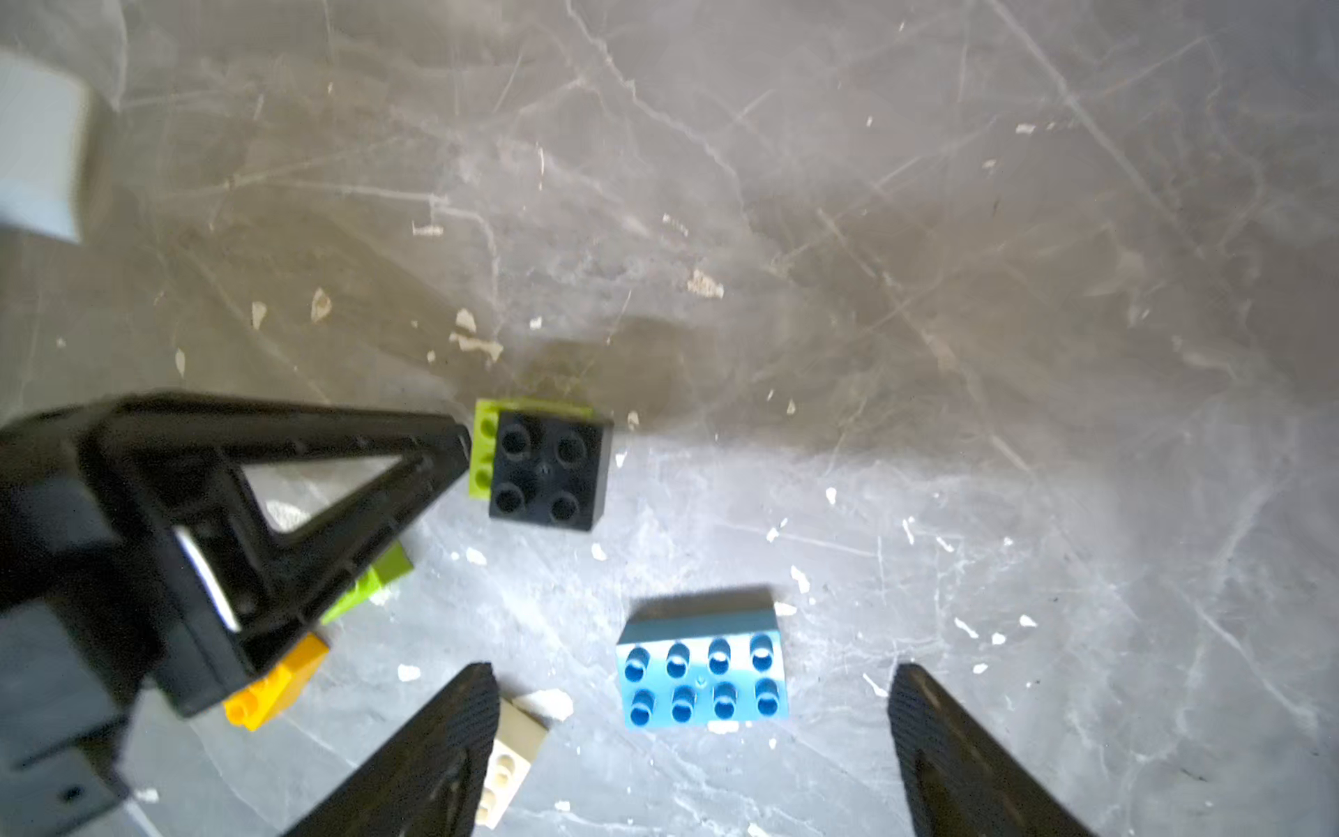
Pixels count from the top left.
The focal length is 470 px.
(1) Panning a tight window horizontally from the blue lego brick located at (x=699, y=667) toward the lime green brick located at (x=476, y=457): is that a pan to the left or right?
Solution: left
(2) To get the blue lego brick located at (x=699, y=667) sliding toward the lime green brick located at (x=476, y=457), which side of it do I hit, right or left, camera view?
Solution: right
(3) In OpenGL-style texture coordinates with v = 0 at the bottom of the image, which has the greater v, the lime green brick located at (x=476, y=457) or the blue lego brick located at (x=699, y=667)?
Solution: the lime green brick
